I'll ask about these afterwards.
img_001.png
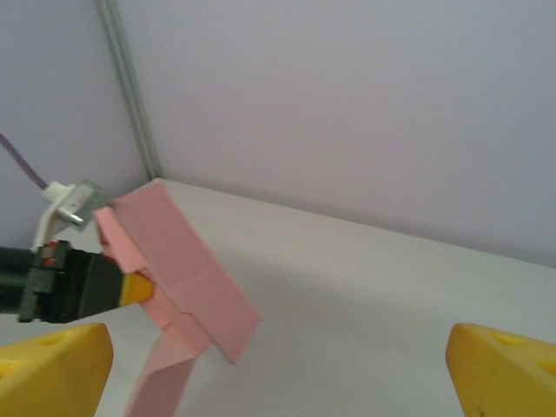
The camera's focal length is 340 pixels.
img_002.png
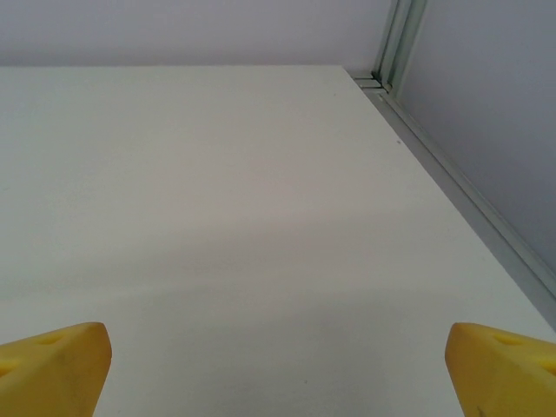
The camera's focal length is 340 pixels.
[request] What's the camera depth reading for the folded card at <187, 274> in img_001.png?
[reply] Approx. 20.5 centimetres
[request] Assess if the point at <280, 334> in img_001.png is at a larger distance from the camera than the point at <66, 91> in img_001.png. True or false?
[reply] False
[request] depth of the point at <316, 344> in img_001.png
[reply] Approx. 45.9 centimetres
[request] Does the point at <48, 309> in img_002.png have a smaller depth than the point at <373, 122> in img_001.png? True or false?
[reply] True
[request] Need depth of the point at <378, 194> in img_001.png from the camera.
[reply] Approx. 67.9 centimetres
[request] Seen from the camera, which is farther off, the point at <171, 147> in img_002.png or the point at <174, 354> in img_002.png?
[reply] The point at <171, 147> in img_002.png
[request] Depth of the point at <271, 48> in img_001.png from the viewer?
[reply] Approx. 62.4 centimetres
